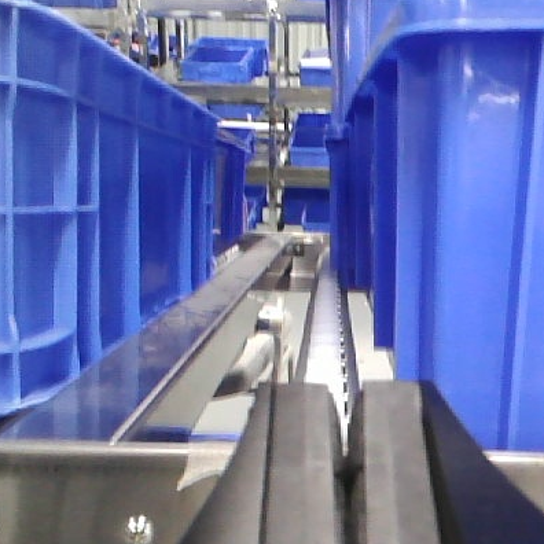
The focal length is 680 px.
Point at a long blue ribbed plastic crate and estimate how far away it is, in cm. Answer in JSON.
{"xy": [52, 158], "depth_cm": 29.0}
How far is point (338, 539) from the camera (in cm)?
7.9
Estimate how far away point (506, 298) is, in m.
0.227
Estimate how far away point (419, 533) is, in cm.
8.0
